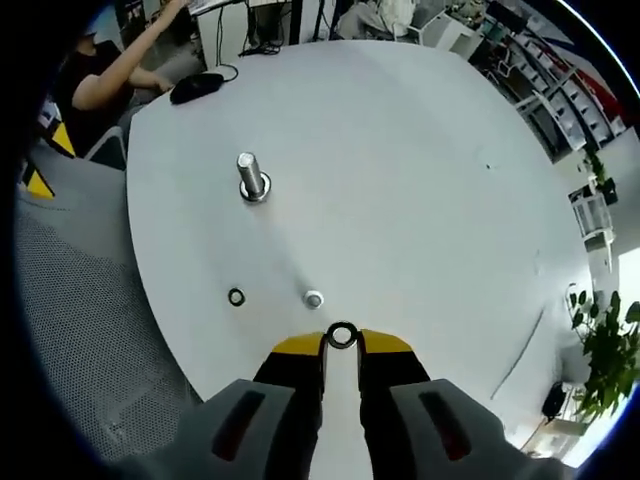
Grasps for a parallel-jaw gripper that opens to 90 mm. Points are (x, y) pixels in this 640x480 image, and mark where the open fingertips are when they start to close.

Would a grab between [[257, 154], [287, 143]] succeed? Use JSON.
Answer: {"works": false, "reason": "misses"}

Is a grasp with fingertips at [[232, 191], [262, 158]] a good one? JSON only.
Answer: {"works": true}

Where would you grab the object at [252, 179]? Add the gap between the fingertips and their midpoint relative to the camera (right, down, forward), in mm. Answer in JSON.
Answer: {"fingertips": [[232, 182], [269, 167]], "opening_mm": 41, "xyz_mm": [-82, -66, 195]}

